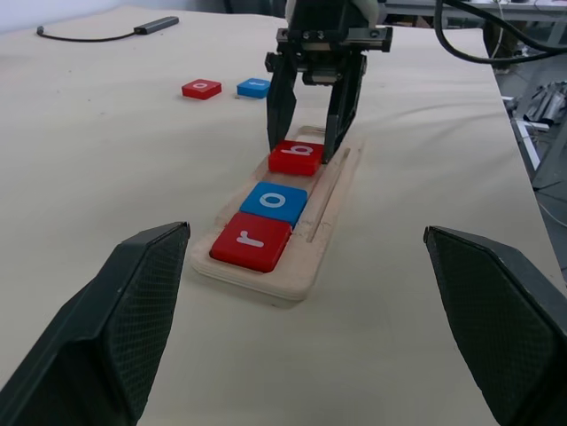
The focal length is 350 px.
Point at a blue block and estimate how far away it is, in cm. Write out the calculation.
Pixel: (282, 203)
Edge pixels: (250, 194), (302, 209)
Size in pixels = sqrt((302 - 250)^2 + (209 - 194)^2) = 54 px
True size: about 3.4 cm
Depth = focal length * true size / size in pixels = 350 * 3.4 / 54 = 22.0 cm
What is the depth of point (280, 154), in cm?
24.0
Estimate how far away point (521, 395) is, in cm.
6.3
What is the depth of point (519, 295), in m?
0.064
